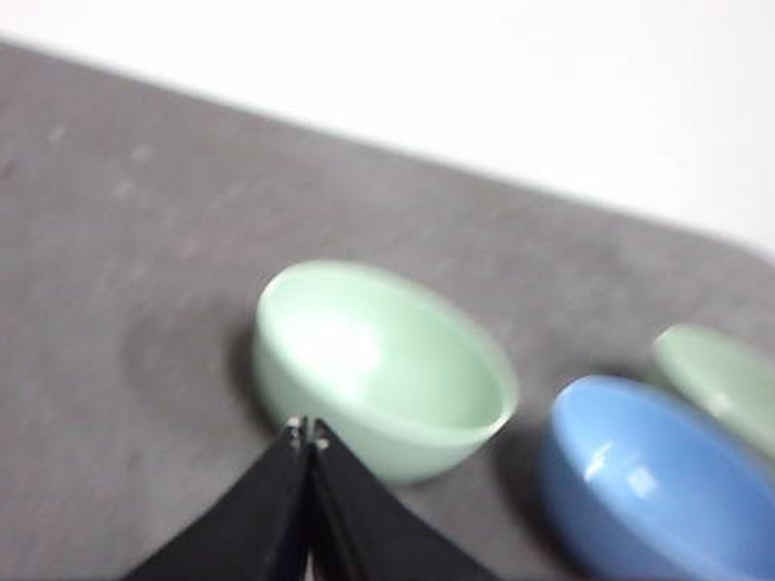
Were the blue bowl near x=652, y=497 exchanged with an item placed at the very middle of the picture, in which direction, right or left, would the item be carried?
right

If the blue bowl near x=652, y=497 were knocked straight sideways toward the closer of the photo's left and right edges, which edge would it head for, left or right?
right

